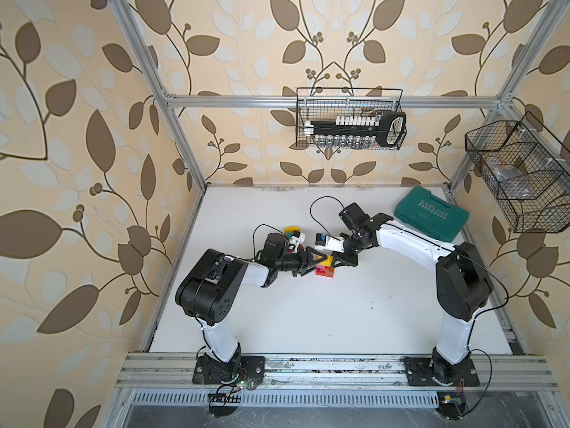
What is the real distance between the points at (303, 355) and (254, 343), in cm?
18.2
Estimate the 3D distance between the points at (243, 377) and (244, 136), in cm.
84.1
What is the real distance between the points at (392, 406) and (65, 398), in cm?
80.1
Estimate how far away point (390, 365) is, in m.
0.770
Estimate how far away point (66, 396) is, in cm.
60.9
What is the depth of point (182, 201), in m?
1.076
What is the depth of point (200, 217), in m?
1.132
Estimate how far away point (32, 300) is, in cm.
52.2
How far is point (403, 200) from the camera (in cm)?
111.3
